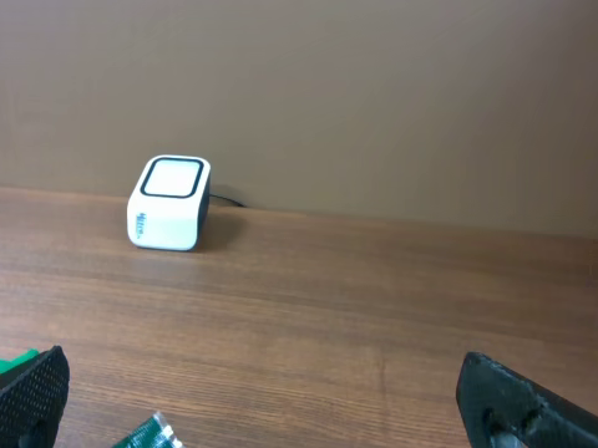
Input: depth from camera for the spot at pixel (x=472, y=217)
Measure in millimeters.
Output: 633 millimeters
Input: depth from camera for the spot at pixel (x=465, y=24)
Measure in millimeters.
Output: 520 millimeters
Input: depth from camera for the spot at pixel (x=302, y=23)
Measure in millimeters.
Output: 523 millimeters
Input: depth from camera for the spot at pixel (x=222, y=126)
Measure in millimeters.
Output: 586 millimeters
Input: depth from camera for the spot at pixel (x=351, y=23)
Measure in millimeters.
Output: 522 millimeters
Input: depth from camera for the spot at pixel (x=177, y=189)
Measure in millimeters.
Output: 504 millimeters
